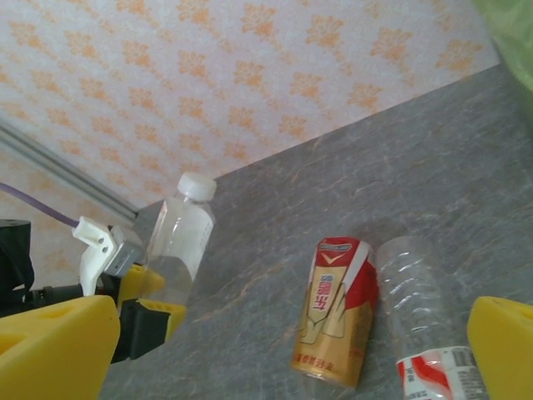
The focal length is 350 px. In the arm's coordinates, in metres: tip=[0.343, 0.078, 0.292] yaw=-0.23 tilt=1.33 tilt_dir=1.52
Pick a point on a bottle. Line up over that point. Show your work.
Bottle: pixel (436, 364)
Spot straight below the gripper: below the picture
Offset right in the picture ≈ -0.022 m
Offset up in the picture ≈ 0.051 m
Picture right, in the arm's axes = (cos(yaw), sin(yaw)) = (cos(-0.23), sin(-0.23)) = (0.974, -0.228)
Picture up, in the arm's axes = (-sin(yaw), cos(yaw)) = (0.228, 0.974)
Move = offset right × picture right + offset up × picture up = -0.022 × (0.974, -0.228) + 0.051 × (0.228, 0.974) = (-0.010, 0.055) m
New position = tip + move = (0.343, 0.078) + (-0.010, 0.055) = (0.333, 0.133) m
Length of the move = √((-0.010)² + 0.055²) = 0.056 m
Lined up already (within 0.02 m)? 0.056 ≥ 0.02, so no
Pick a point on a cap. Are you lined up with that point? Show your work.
Cap: pixel (195, 186)
Spot straight below the gripper: below the picture
Offset right in the picture ≈ -0.192 m
Offset up in the picture ≈ 0.232 m
Picture right, in the arm's axes = (cos(yaw), sin(yaw)) = (cos(-0.23), sin(-0.23)) = (0.974, -0.228)
Picture up, in the arm's axes = (-sin(yaw), cos(yaw)) = (0.228, 0.974)
Move = offset right × picture right + offset up × picture up = -0.192 × (0.974, -0.228) + 0.232 × (0.228, 0.974) = (-0.134, 0.270) m
New position = tip + move = (0.343, 0.078) + (-0.134, 0.270) = (0.209, 0.348) m
Length of the move = √((-0.134)² + 0.270²) = 0.301 m
Lined up (within 0.02 m)? 0.301 ≥ 0.02, so no
